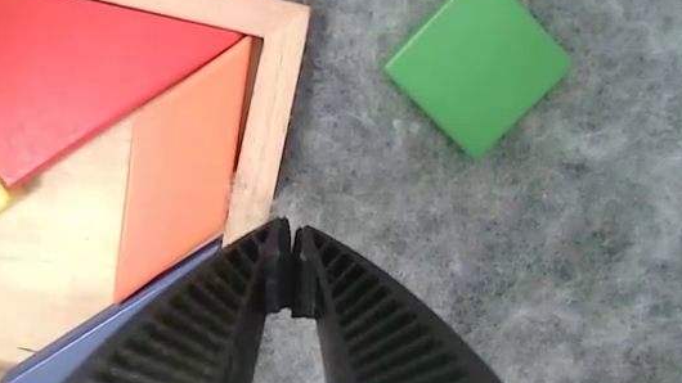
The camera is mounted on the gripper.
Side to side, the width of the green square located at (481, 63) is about 3.6 centimetres.
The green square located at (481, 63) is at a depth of 14.9 centimetres.
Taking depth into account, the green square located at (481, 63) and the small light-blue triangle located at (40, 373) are 14.1 centimetres apart.
